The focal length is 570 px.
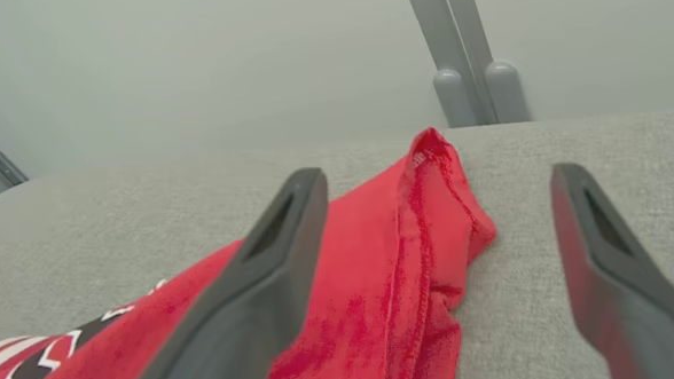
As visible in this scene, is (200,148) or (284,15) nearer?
(284,15)

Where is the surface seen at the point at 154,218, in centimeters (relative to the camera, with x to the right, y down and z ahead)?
(-13.1, 2.0, 43.6)

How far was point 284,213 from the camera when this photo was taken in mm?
98

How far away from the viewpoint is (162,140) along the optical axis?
1.00 metres

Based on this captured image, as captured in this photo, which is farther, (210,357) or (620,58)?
(620,58)

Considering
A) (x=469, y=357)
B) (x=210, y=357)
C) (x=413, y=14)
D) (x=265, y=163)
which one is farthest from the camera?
(x=413, y=14)

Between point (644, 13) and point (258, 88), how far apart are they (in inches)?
20.30

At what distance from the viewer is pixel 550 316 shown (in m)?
0.23

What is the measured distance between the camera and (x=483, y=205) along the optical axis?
0.30m

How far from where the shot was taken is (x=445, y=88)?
0.68m

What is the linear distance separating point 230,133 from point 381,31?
1.128 ft

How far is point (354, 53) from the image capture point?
0.71m

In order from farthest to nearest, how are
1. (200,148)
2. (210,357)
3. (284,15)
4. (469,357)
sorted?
(200,148), (284,15), (469,357), (210,357)

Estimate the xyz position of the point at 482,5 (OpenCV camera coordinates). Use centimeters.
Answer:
(15.8, -20.1, 58.8)

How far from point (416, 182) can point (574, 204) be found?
19.3cm

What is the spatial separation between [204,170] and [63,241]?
0.381ft

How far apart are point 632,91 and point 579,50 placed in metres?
0.08

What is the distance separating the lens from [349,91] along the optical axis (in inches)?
29.73

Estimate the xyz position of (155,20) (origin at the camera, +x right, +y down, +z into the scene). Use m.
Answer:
(-0.247, -0.234, 0.797)

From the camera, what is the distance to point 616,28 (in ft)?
1.77

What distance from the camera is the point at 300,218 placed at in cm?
9.6

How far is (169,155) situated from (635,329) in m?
1.00

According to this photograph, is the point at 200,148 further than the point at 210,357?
Yes
